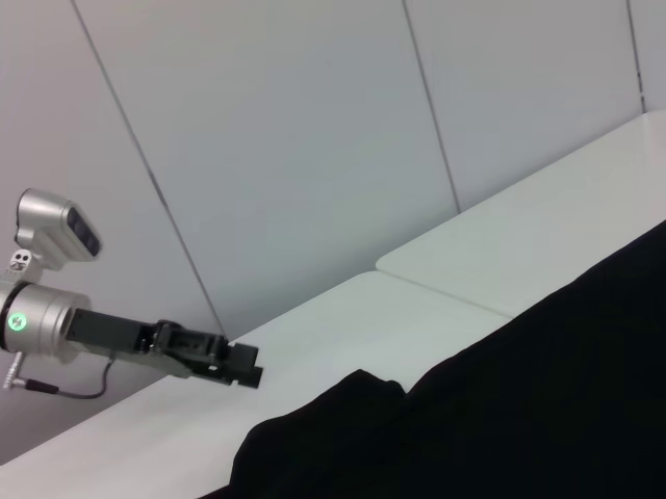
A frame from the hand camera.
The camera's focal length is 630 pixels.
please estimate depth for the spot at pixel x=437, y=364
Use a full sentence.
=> The spot at pixel x=437, y=364 sits 58.5 centimeters from the camera.
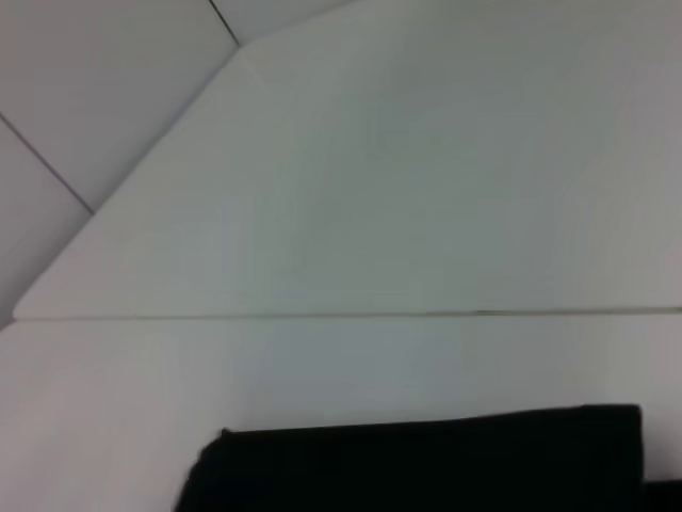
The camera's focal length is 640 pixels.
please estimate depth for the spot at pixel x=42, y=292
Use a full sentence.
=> The spot at pixel x=42, y=292 sits 73.9 centimeters from the camera.
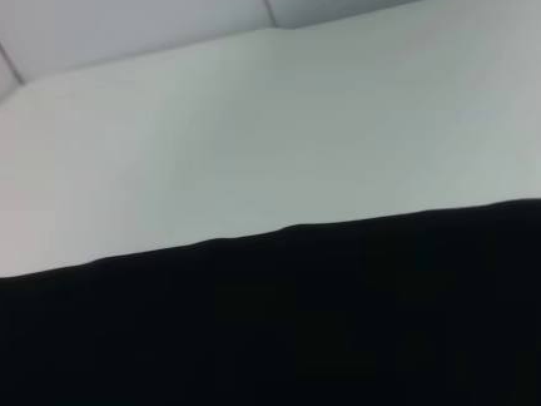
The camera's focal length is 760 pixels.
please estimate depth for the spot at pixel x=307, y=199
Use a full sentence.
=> The spot at pixel x=307, y=199 sits 57.5 centimeters from the camera.
